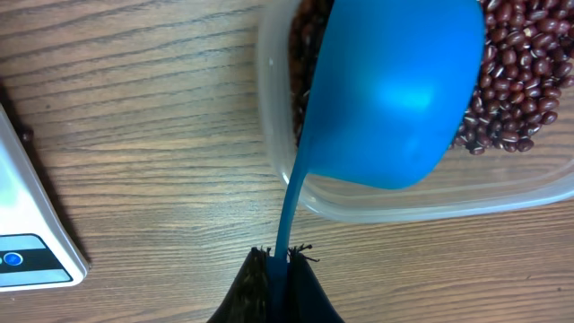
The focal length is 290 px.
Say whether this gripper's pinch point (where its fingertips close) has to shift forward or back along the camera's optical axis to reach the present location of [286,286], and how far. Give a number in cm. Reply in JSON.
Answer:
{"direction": "back", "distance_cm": 2.1}

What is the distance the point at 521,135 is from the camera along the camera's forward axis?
6.22 inches

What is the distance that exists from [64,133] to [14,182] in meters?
0.038

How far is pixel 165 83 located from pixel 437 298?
0.304 metres

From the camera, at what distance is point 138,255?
232mm

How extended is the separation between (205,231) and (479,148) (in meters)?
0.193

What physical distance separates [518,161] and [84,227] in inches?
12.88

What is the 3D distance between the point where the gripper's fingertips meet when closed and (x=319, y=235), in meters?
0.145

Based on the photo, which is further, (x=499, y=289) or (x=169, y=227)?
(x=499, y=289)

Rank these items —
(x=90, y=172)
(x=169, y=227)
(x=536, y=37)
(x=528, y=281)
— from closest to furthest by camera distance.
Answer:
1. (x=536, y=37)
2. (x=90, y=172)
3. (x=169, y=227)
4. (x=528, y=281)

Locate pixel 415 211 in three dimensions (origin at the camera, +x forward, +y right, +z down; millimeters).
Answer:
(230, 104, 40)

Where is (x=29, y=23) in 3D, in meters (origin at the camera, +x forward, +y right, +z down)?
(0.153, -0.135, -0.072)

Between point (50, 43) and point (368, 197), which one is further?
point (368, 197)

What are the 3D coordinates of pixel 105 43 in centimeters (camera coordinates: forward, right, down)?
(16.0, -9.9, -6.5)

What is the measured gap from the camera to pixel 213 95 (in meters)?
0.177

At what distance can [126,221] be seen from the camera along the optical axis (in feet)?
0.708

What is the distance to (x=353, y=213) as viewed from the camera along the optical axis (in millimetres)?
227

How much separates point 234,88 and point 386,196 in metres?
0.136

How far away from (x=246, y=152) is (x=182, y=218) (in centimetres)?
7.4

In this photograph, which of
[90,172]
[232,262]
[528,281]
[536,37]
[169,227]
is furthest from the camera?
[528,281]

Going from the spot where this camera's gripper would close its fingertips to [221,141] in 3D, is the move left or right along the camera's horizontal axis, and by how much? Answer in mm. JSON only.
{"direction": "left", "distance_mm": 41}

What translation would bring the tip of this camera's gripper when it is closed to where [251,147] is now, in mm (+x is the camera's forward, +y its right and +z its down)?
(100, -22, -43)

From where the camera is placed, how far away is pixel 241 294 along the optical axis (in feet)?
0.210

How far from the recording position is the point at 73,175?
0.196m

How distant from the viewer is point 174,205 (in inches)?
8.36

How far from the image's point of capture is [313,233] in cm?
23.3
